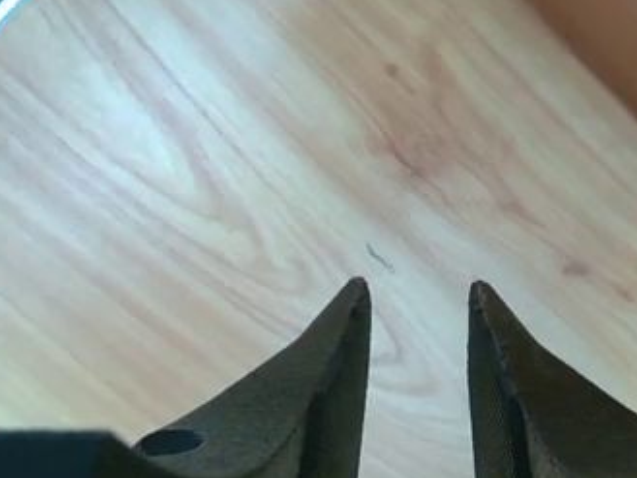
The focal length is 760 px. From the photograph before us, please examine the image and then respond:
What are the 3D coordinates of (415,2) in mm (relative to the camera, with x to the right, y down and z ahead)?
(29, -71, 221)

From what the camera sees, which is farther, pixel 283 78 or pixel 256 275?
pixel 256 275

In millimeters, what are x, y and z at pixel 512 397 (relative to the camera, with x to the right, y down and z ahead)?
(23, 19, 88)

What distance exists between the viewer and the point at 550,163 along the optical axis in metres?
0.236

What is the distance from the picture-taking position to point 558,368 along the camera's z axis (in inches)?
3.82

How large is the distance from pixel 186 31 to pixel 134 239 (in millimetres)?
66

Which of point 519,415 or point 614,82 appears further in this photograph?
point 614,82

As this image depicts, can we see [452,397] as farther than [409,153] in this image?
Yes

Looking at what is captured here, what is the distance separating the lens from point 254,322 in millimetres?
254

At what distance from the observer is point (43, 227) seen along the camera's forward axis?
9.61 inches

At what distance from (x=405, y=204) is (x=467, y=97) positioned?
39mm

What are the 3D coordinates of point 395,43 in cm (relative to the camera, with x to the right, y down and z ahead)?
(2.3, -5.9, 22.4)

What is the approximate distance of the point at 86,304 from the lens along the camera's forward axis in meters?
0.253

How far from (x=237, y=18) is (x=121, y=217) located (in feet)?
0.234

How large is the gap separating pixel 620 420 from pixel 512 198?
0.167 m

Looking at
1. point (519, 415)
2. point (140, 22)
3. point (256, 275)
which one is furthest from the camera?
point (256, 275)

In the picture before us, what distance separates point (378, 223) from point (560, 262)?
63 millimetres

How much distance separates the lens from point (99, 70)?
0.228 meters

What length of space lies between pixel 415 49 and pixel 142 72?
81mm

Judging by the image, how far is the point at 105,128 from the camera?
23.4cm

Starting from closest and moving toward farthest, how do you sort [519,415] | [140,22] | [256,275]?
[519,415] < [140,22] < [256,275]

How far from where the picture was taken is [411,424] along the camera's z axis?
0.268 meters

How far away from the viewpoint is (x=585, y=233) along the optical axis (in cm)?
24.4
